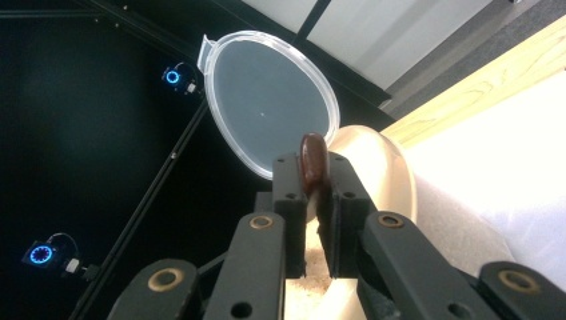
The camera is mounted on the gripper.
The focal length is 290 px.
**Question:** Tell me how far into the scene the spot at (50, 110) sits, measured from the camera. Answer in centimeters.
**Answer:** 111.9

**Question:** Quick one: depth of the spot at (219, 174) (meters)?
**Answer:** 1.350

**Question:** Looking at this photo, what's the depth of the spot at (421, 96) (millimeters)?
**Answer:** 1730

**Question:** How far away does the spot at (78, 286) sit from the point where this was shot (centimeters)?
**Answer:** 98.5

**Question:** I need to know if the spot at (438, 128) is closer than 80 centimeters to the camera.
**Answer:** Yes

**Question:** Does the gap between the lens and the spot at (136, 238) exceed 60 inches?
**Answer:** No

